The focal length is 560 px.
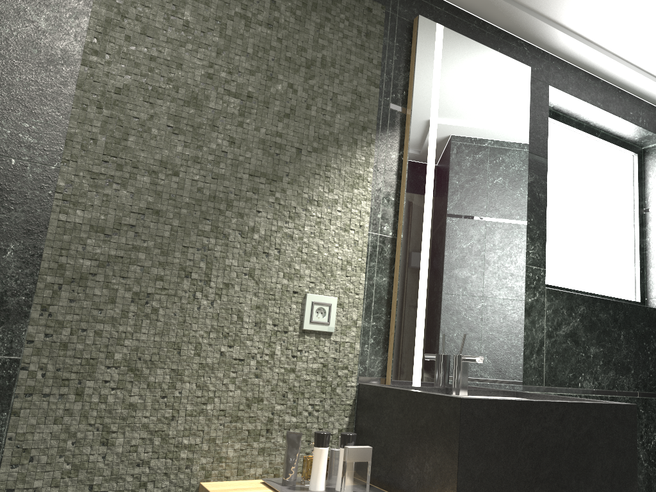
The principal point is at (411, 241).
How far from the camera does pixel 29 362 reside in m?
1.55

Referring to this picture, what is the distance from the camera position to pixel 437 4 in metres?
2.58

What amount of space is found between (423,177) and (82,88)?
4.08ft

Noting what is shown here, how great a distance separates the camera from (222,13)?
2000mm

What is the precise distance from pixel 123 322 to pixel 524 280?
64.9 inches

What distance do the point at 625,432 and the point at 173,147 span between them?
5.94 ft

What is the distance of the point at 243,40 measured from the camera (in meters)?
2.03

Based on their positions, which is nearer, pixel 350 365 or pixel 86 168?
pixel 86 168

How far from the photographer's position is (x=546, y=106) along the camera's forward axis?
290cm

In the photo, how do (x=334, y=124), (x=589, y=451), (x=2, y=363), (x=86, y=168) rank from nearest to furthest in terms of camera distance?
1. (x=2, y=363)
2. (x=86, y=168)
3. (x=589, y=451)
4. (x=334, y=124)

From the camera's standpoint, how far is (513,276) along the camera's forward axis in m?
2.54

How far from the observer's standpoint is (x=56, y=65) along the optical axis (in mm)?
1689

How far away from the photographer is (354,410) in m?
2.06

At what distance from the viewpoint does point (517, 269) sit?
8.39ft

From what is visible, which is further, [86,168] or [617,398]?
[617,398]

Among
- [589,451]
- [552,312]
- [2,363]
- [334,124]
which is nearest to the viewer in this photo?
[2,363]

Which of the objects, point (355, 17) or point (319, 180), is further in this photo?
point (355, 17)

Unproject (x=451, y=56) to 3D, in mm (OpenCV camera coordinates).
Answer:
(178, -833, 2518)

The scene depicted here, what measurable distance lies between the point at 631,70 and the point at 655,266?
3.86ft

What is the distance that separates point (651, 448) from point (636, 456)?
1.18 metres

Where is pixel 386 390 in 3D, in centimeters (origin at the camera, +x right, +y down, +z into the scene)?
(-9, 51, 191)

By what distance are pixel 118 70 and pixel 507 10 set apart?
1.73m

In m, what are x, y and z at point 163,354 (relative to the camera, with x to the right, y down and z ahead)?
(-0.77, 0.35, 1.74)
